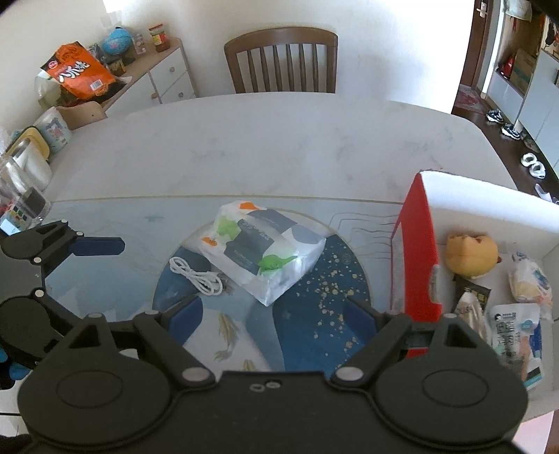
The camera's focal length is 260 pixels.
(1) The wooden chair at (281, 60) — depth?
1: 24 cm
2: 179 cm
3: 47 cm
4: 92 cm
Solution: 4
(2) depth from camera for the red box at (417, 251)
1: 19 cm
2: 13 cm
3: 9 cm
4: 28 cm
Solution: 1
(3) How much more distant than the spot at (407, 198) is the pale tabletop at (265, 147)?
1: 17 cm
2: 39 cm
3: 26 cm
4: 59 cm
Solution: 1
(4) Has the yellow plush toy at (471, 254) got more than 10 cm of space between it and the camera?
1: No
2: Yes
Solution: 2
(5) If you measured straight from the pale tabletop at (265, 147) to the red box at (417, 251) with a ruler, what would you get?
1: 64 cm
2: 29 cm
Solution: 2
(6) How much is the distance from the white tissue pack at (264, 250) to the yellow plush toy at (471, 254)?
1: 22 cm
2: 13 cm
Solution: 1
